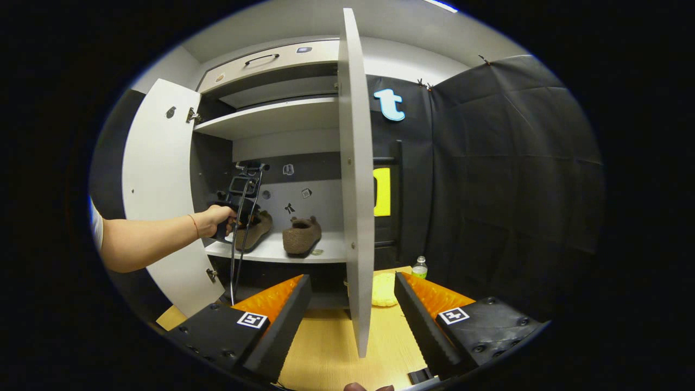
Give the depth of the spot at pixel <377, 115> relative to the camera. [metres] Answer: It's about 0.998 metres away.
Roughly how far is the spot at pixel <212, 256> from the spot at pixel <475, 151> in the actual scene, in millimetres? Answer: About 1286 millimetres apart.
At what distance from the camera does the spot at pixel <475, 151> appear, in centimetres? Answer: Roughly 71.3 centimetres from the viewpoint.
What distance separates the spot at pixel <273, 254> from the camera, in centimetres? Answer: It's about 44.1 centimetres away.
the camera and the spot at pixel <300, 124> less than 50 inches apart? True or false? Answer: True
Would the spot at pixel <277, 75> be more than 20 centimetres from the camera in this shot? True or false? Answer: True
